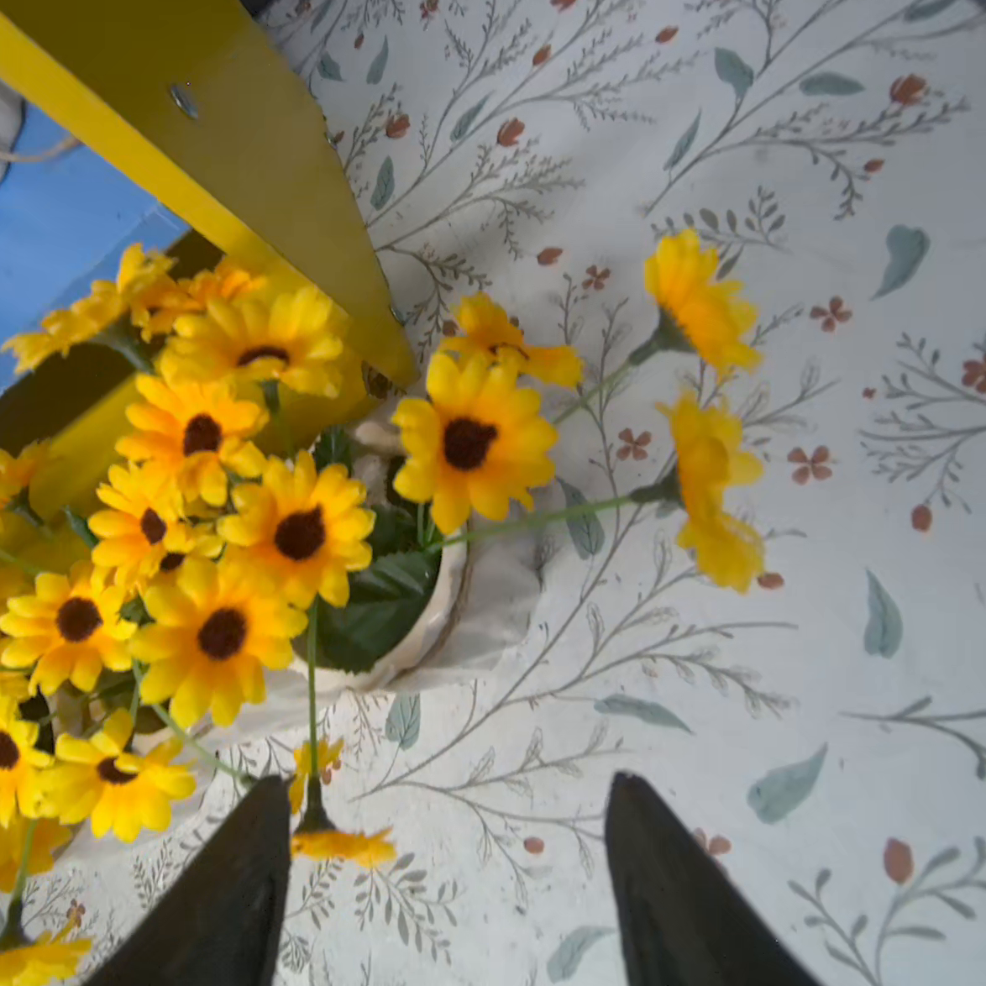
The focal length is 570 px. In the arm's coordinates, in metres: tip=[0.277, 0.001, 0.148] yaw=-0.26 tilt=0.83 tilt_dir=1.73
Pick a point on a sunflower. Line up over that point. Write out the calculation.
Sunflower: at (477, 437)
Spot straight below the gripper: (608, 729)
Gap right in the picture: about -0.001 m
Gap up in the picture: about 0.065 m
Picture right, in the arm's axes = (cos(yaw), sin(yaw)) = (cos(-0.26), sin(-0.26)) = (0.966, -0.257)
Picture up, in the arm's axes = (-sin(yaw), cos(yaw)) = (0.257, 0.966)
Move = gap right * picture right + gap up * picture up = -0.001 * (0.966, -0.257) + 0.065 * (0.257, 0.966) = (0.016, 0.063) m
Goal = tip + move = (0.277, 0.001) + (0.016, 0.063) = (0.293, 0.064) m
Length of the move = sqrt(0.016^2 + 0.063^2) = 0.065 m
Lined up before moving (within 0.02 m)? 0.065 >= 0.02, so no
